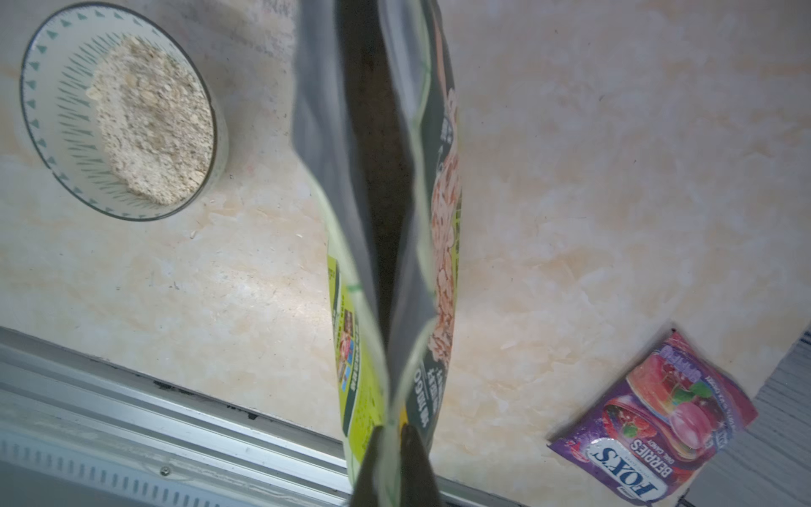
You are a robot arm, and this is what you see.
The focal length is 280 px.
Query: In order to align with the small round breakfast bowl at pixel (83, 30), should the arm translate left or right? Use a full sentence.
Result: The lateral correction needed for the small round breakfast bowl at pixel (83, 30) is to the left.
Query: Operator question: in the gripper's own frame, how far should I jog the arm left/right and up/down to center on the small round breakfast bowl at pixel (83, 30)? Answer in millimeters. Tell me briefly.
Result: Move 193 mm left and 131 mm up.
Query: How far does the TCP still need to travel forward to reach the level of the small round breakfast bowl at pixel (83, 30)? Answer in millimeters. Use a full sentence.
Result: The fingertips would draw even with the small round breakfast bowl at pixel (83, 30) after a forward move of 148 mm.
